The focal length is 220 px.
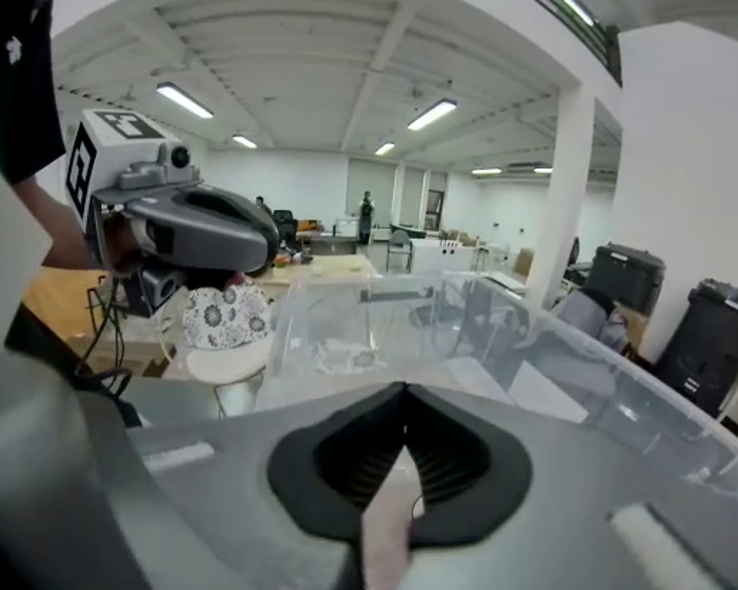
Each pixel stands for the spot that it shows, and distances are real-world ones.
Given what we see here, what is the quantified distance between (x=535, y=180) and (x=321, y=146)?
5.304 meters

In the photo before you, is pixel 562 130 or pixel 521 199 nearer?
pixel 562 130

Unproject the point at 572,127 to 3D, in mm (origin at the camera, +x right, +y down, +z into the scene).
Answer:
(1560, -1326, 950)

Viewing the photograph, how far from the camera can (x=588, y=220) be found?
299.2cm

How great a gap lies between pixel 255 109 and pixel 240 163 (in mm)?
2629

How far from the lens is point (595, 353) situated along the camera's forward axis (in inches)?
8.36

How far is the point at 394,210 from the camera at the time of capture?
5593mm

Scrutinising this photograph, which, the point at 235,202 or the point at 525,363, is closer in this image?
the point at 235,202

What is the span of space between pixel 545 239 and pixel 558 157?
2.349 feet

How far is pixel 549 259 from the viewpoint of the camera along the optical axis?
1399 mm

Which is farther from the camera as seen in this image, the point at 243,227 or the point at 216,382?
the point at 216,382

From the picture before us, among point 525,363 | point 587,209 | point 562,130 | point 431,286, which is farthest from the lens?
point 587,209

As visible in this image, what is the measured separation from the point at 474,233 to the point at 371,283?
5.727 m

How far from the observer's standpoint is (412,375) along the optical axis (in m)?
0.572

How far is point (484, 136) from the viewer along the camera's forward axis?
9.677 ft

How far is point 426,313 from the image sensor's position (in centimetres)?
50.0

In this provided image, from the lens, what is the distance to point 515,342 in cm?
36.6

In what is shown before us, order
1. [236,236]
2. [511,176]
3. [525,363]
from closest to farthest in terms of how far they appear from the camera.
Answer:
[236,236] → [525,363] → [511,176]

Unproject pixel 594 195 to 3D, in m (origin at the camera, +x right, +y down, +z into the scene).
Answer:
(4.592, -2.048, 2.738)

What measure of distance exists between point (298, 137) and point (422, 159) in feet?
10.291

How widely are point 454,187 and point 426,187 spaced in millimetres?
781

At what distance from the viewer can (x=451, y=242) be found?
418.2 cm

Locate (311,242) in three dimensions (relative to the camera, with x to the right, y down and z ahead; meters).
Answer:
(-0.955, -0.849, 3.457)
